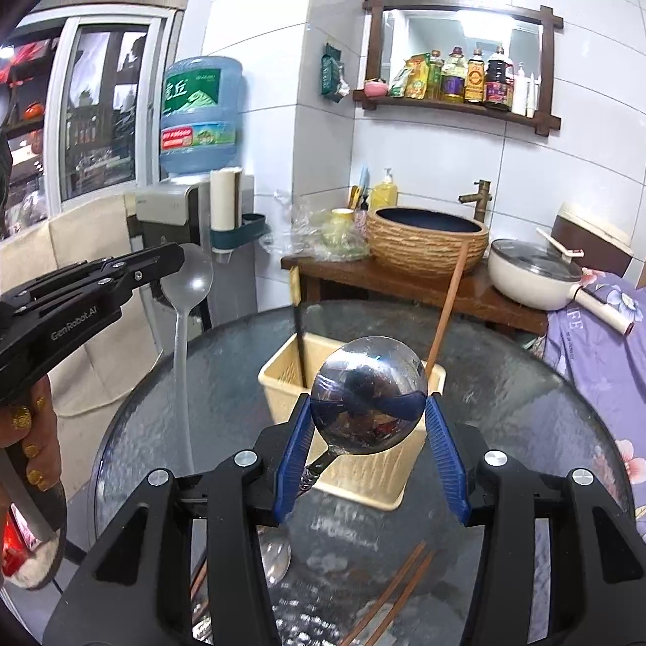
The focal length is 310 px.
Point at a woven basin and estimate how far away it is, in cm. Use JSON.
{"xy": [427, 241], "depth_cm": 76.1}
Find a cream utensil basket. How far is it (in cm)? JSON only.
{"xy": [355, 462], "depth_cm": 25.6}
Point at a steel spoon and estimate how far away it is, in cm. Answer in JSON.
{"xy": [369, 393], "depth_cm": 11.3}
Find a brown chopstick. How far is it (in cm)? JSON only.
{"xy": [446, 308], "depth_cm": 25.1}
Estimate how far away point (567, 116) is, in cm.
74.9
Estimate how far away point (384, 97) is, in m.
0.90
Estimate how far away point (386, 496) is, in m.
0.28
